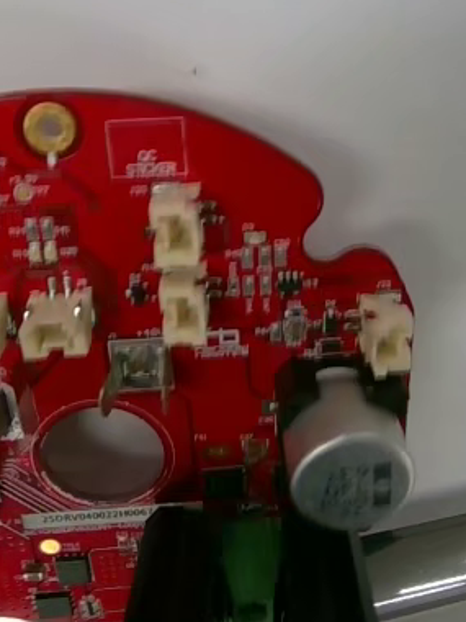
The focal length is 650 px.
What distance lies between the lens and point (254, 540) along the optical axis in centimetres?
10.6

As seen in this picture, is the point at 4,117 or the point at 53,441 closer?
the point at 4,117

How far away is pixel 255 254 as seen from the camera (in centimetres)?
8.9

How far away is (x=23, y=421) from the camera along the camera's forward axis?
97mm

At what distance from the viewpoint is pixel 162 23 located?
0.08 metres

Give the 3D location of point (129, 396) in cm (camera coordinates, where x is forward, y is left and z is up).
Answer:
(9.9, 1.5, -1.3)

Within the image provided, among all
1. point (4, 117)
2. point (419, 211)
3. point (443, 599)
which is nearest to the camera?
point (4, 117)

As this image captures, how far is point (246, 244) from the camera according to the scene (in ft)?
0.29

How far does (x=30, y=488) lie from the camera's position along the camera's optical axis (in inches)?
4.21

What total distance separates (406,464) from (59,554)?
0.06 m

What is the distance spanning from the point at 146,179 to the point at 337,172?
3.1 cm

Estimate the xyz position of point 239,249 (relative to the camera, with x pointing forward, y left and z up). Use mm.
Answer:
(88, -1, 9)

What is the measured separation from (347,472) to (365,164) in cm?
4.5

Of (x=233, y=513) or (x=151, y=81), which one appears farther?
(x=233, y=513)

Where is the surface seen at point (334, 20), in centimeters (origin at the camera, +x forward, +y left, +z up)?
(8.6, -1.4, 4.1)

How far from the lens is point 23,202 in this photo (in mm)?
83

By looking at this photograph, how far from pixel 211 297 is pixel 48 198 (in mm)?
26

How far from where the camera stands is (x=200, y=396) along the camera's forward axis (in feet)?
0.33

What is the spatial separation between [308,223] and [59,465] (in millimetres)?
56

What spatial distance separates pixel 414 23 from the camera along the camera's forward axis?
87 mm

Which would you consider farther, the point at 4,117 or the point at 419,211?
the point at 419,211

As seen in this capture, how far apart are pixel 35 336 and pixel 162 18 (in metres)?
0.05

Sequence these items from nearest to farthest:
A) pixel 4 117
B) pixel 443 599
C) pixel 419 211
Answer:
pixel 4 117 < pixel 419 211 < pixel 443 599
